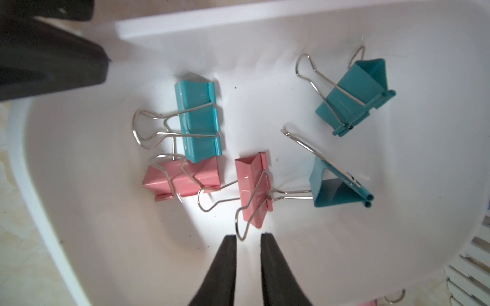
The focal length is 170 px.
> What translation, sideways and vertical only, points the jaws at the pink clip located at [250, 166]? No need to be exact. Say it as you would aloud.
right zero centimetres and up two centimetres
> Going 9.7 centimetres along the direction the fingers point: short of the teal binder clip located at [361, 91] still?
nope
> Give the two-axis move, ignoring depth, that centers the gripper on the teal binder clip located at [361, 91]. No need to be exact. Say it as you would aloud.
right seven centimetres and up seven centimetres
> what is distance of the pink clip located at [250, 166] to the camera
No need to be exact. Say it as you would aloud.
thirteen centimetres
